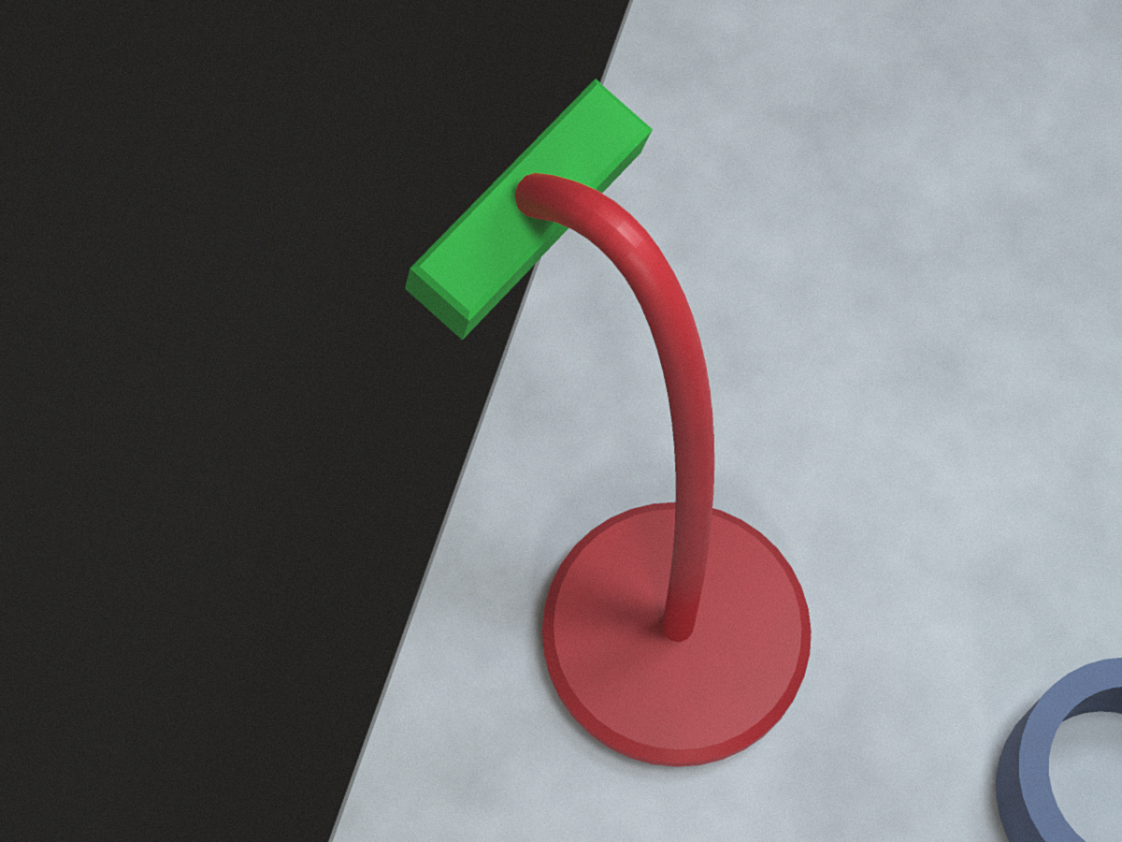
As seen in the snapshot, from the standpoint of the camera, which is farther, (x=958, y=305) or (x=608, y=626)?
(x=958, y=305)

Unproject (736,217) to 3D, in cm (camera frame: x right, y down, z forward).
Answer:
(8.6, -10.0, 104.5)

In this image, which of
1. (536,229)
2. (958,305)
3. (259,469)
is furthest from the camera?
(259,469)

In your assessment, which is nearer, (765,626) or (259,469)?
(765,626)

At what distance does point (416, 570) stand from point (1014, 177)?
0.932 m

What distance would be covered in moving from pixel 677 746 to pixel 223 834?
0.947 m

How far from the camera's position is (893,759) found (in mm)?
950

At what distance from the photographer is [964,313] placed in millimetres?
1028

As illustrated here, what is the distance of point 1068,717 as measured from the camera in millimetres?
950

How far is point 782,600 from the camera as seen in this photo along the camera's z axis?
95.7cm

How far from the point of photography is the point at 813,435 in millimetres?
1004

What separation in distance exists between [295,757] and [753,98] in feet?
3.058

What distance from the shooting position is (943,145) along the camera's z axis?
3.478ft

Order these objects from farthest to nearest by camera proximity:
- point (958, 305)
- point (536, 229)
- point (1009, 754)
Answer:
point (958, 305) > point (1009, 754) > point (536, 229)

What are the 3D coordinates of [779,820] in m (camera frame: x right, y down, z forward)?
(0.097, 0.177, 0.939)

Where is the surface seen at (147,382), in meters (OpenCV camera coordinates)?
(-0.378, -0.035, 1.939)

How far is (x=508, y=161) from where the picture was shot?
2.023 m

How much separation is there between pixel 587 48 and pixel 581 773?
48.71 inches

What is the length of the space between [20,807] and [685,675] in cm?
102.1

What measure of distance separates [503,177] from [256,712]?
1.224 meters

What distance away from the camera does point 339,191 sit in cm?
201.0

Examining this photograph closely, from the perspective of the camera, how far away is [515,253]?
0.671 metres

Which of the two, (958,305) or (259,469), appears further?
(259,469)
